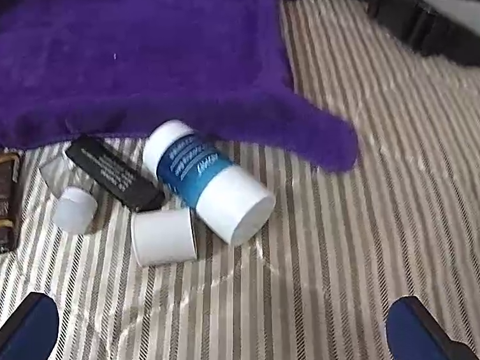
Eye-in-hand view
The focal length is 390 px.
- To place a cup beside the bottle at (227, 196) on the side away from the small white cap at (74, 208), should it go right or left of the bottle at (227, 196) in the image?
- right
- If a laser dot intended for the bottle at (227, 196) fell on the small white cap at (74, 208), would the dot be off to the right or left of where it should be?
- left
